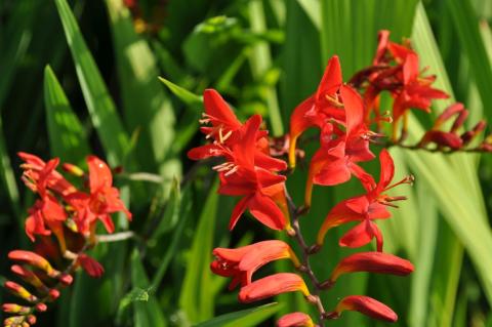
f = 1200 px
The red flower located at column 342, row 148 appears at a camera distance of 53.4 centimeters.
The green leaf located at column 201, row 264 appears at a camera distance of 68.7 centimeters.
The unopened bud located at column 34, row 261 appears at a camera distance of 59.4 centimeters.
